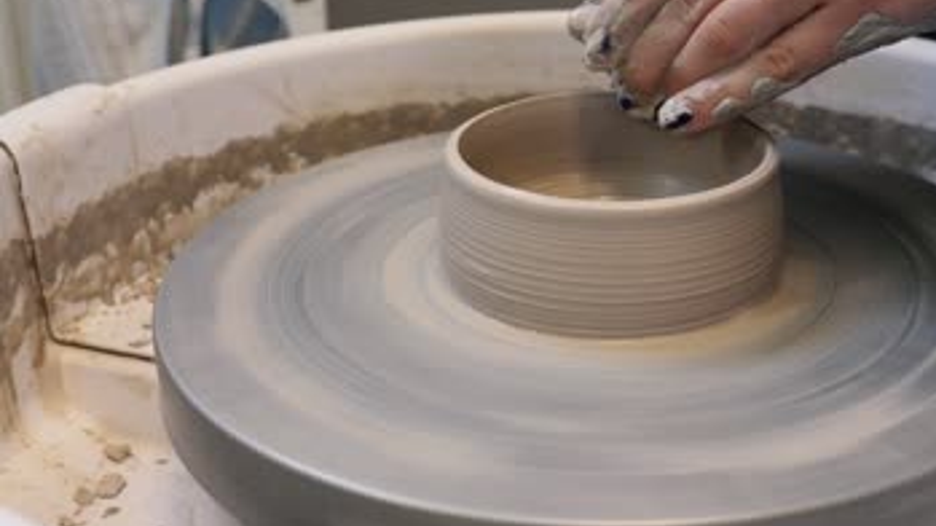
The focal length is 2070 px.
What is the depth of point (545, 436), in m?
0.638
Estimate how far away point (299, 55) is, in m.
0.901
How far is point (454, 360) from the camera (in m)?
0.678
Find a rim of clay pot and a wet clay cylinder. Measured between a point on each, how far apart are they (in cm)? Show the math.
Rim of clay pot: pixel (607, 205), depth ≈ 67.4 cm
Wet clay cylinder: pixel (607, 221), depth ≈ 67.5 cm
Gap across the image ≈ 0.5 cm
Depth gap = 67.5 - 67.4 = 0.1 cm
Straight-line distance = sqrt(gap across the image^2 + depth gap^2) = sqrt(0.5^2 + 0.1^2) = 0.5 cm
